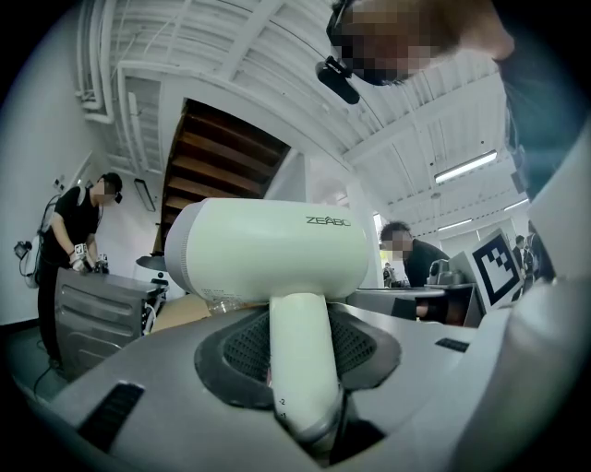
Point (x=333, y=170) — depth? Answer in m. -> 1.697 m
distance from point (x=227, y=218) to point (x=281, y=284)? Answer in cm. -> 5.0 cm
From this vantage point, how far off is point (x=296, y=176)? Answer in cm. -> 150.8 cm
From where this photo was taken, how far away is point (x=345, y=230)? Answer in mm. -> 86 mm
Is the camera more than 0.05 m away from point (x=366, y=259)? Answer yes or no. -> Yes
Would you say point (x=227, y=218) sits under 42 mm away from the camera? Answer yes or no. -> No
